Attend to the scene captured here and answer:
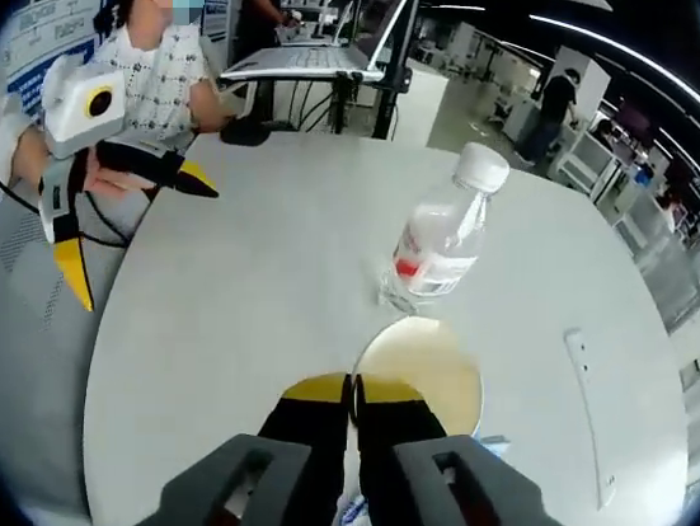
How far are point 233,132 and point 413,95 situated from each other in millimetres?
1573

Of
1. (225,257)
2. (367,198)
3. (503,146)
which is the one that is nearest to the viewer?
(225,257)

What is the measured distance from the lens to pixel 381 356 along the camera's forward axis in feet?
0.391

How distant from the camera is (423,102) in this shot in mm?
1578

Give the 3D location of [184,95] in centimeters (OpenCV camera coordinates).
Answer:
(-43.7, -43.6, 50.2)

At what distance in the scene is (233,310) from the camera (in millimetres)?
235

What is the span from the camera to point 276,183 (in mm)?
362

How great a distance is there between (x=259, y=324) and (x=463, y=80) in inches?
210.47

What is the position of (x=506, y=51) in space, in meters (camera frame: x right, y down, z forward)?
(2.716, -3.641, 2.924)

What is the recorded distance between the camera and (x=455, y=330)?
26.1 centimetres

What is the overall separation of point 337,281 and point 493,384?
0.652 ft

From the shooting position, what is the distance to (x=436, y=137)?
239.3 cm

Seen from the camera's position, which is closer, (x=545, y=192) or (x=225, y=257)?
(x=225, y=257)

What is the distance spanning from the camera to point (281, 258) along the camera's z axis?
11.12 inches

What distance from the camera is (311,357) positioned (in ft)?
0.729

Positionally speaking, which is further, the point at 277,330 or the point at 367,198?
the point at 367,198

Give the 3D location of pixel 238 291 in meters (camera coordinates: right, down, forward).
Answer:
(-0.111, 0.029, 0.248)

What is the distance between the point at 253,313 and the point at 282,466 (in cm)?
20.1

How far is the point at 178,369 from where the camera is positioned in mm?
188

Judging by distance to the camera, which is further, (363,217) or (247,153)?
(247,153)

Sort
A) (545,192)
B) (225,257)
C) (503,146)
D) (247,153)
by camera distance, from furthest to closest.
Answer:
(503,146) → (545,192) → (247,153) → (225,257)

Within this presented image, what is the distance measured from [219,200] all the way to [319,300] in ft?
0.659

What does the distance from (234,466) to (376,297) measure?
233 mm
